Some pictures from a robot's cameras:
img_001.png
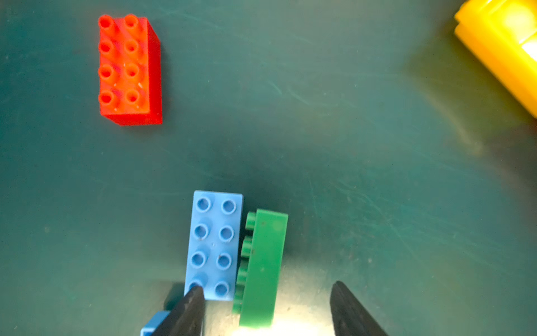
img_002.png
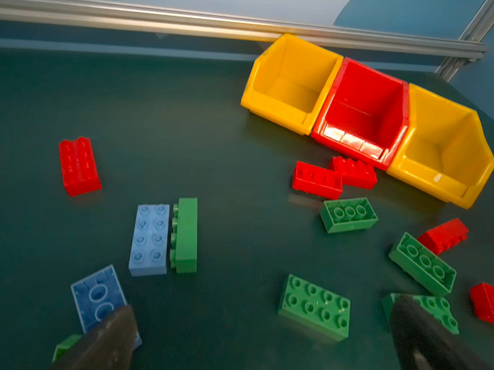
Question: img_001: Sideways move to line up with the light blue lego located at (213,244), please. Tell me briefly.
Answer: Probably 3.2 cm to the left.

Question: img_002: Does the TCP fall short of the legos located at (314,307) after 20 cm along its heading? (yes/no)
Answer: no

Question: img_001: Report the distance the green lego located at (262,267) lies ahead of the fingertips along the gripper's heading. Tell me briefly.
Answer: Roughly 1.7 cm ahead of the tips.

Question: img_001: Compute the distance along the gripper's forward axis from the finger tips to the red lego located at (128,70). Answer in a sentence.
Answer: It's 8.3 cm.

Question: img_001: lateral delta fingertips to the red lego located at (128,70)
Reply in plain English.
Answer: Roughly 8.8 cm to the left for the red lego located at (128,70).

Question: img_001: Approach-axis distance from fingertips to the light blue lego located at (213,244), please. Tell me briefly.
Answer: Approximately 3.2 cm.

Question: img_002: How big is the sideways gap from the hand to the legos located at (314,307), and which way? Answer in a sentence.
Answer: It comes to 5.5 cm to the right.

